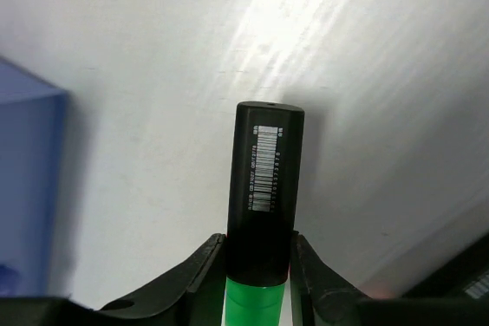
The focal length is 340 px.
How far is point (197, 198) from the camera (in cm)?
17.6
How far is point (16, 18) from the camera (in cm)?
16.0
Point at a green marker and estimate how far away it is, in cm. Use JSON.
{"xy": [269, 127], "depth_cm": 12.1}
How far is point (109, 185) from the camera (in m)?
0.188
